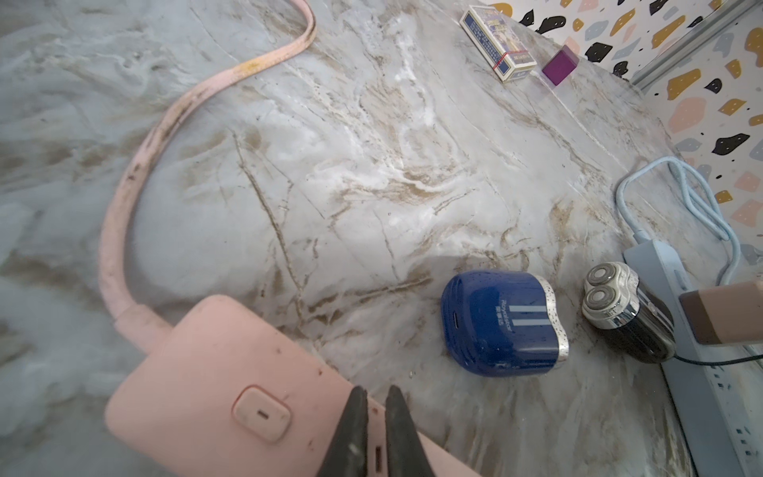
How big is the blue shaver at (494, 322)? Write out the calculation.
True span ≈ 6.5 cm
Opposite edges: (443, 326), (558, 318)
Apparent span = √((558 - 443)² + (326 - 318)²) = 115 px
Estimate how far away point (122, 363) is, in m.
0.10
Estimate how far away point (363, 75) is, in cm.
20.8
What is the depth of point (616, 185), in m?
0.34
